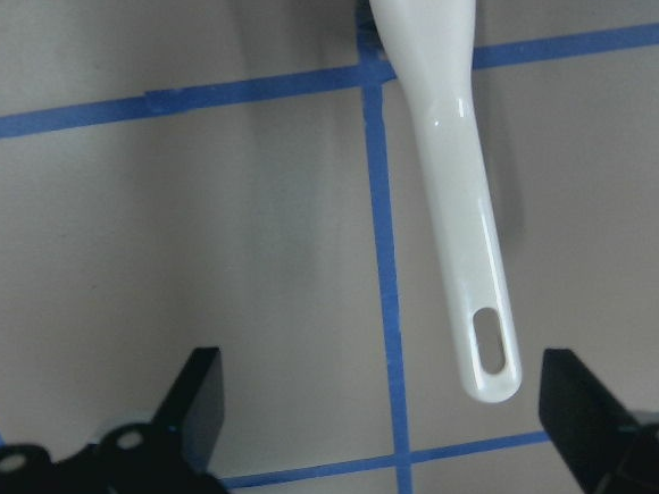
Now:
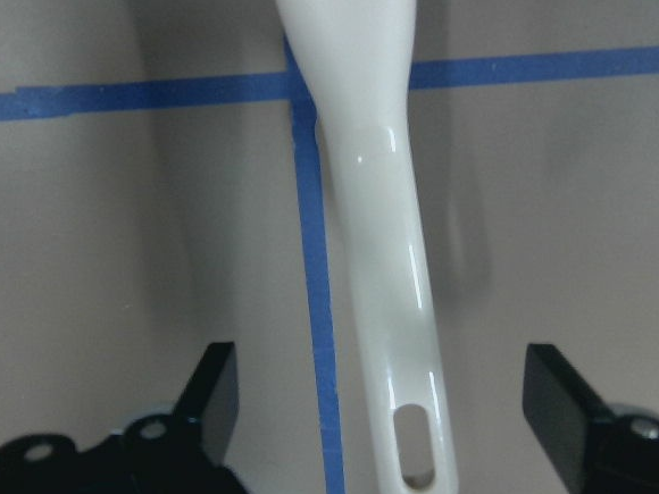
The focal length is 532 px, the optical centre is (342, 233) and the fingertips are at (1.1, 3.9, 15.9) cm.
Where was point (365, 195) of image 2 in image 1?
[442, 152]
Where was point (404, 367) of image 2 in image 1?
[477, 282]
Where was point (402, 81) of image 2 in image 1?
[466, 63]
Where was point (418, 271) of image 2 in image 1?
[484, 210]
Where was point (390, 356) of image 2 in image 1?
[467, 273]
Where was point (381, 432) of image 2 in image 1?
[462, 332]
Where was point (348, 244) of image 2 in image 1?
[428, 191]
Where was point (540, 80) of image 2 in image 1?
[558, 57]
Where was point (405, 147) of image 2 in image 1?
[469, 113]
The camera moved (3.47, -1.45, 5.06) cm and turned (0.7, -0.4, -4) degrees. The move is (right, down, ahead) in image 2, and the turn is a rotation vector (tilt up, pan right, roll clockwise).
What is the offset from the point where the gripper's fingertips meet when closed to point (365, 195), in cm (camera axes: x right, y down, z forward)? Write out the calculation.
In image 1: (442, 152)
Lens distortion: small
Without the rotation = (442, 152) rotated by (-0.7, 0.4, 4) degrees = (451, 166)
Shift in x = 451 - 365 = 86 px
Pixels from centre = 451 - 342 = 109 px
Depth = (focal length * move right - pixels from centre * move ahead) / shift = (532 * 3.47 - 109 * 5.06) / 86 = (1846.04 - 551.54) / 86 = 1294.5 / 86 = 15.1 cm
Right of the camera = (x - centre x) * depth / focal length = (365 - 342) * 15.1 / 532 = 0.7 cm
Down from the camera = (y - centre y) * depth / focal length = (195 - 233) * 15.1 / 532 = -1.1 cm
From the fingertips = (right, down, depth) - fingertips = (0.7, -1.1, 15.1) - (1.1, 3.9, 15.9) = (-0.4, -5.0, -0.8) cm
Between the fingers? no
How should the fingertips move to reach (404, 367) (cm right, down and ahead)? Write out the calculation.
In image 1: (477, 282)
Lens distortion: small
Without the rotation = (477, 282) rotated by (-0.7, 0.4, 4) degrees = (477, 298)
Shift in x = 477 - 404 = 73 px
Pixels from centre = 477 - 342 = 135 px
Depth = (focal length * move right - pixels from centre * move ahead) / shift = (532 * 3.47 - 135 * 5.06) / 73 = (1846.04 - 683.1) / 73 = 1162.94 / 73 = 15.9 cm
Right of the camera = (x - centre x) * depth / focal length = (404 - 342) * 15.9 / 532 = 1.9 cm
Down from the camera = (y - centre y) * depth / focal length = (367 - 233) * 15.9 / 532 = 4.0 cm
From the fingertips = (right, down, depth) - fingertips = (1.9, 4.0, 15.9) - (1.1, 3.9, 15.9) = (0.8, 0.1, 0.0) cm
Between the fingers? yes
